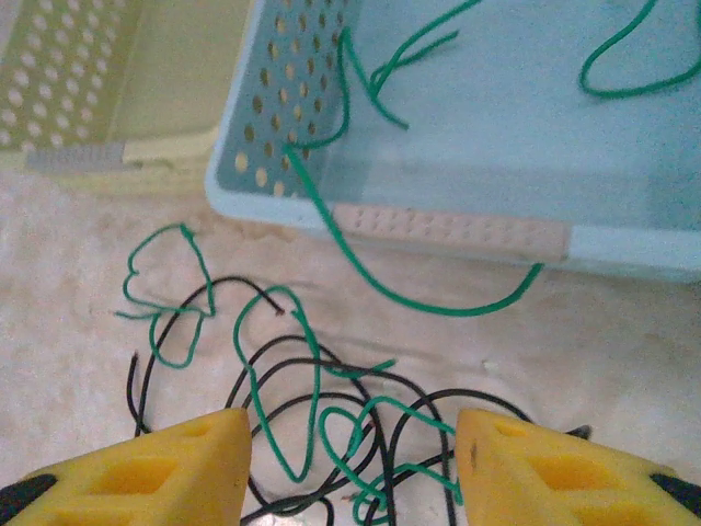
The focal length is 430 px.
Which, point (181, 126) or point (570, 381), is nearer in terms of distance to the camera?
point (570, 381)

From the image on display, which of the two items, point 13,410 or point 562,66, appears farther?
point 13,410

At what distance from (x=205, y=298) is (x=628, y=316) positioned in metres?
0.235

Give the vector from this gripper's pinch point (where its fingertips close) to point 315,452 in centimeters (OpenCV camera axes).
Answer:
(-1.9, 6.2, 13.3)

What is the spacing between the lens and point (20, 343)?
1.097ft

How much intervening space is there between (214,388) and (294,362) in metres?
0.060

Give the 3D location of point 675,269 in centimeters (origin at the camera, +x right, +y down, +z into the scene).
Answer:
(9.2, 0.0, 12.1)

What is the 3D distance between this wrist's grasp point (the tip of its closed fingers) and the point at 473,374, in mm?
129

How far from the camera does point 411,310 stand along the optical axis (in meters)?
0.226

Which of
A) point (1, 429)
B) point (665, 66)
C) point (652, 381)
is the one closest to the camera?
point (652, 381)

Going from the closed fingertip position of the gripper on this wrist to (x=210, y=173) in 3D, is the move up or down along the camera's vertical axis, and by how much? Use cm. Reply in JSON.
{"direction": "up", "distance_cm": 7.6}

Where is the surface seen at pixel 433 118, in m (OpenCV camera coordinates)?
(0.047, -0.085, 0.244)

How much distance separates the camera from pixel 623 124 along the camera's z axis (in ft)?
0.675

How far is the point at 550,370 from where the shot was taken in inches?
7.69

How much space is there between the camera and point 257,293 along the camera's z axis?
0.867 feet

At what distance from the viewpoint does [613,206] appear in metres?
0.199

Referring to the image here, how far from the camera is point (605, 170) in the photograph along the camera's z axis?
20.4 cm

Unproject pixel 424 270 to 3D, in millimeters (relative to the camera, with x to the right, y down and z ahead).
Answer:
(39, 1, 229)

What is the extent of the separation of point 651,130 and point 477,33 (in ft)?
0.357

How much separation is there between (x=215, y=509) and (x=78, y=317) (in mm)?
306

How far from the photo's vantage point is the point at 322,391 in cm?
23.3

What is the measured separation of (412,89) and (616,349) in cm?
17.5

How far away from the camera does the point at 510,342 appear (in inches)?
8.05

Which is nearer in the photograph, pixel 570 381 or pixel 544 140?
pixel 570 381

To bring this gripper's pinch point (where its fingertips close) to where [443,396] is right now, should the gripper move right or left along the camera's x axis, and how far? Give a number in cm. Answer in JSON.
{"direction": "right", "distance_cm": 4.3}

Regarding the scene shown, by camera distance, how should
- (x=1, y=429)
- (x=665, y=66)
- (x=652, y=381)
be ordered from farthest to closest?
1. (x=1, y=429)
2. (x=665, y=66)
3. (x=652, y=381)

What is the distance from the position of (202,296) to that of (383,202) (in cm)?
13.3
